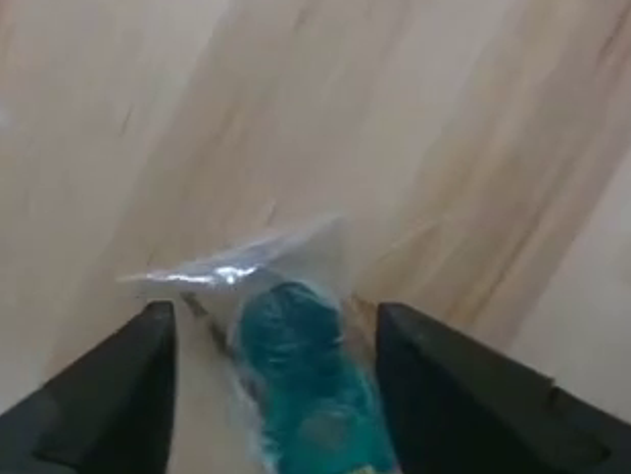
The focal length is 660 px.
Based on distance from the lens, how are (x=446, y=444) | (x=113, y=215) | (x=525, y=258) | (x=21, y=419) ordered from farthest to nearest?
(x=525, y=258)
(x=113, y=215)
(x=446, y=444)
(x=21, y=419)

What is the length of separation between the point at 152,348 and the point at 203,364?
37 millimetres

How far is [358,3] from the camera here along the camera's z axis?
114 millimetres

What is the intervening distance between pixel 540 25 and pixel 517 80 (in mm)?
10

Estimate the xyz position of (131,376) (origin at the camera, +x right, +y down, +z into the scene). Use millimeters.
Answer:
(-21, 16, 75)

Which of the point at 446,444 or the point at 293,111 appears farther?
the point at 293,111

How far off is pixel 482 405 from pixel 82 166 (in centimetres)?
7.2

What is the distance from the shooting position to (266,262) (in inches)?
4.68

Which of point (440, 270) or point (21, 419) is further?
point (440, 270)

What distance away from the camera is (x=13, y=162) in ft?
0.340

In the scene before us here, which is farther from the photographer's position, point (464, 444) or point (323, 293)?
point (323, 293)

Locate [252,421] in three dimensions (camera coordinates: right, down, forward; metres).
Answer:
(-0.012, 0.034, 0.123)

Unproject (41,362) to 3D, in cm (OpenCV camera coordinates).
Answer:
(-4.8, 2.2, 11.2)

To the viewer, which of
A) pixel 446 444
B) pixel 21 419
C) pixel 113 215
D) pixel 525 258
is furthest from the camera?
pixel 525 258

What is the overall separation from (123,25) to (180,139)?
0.83 inches

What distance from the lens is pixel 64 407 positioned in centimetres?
6.7

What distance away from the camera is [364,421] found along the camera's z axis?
0.123 metres

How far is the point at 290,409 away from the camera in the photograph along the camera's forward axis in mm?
119

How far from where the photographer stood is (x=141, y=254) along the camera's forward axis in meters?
0.113

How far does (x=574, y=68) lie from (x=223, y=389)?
0.087 metres

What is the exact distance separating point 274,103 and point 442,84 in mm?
31

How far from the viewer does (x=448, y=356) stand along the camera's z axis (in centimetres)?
8.8

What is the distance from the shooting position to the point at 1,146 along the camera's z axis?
103 mm
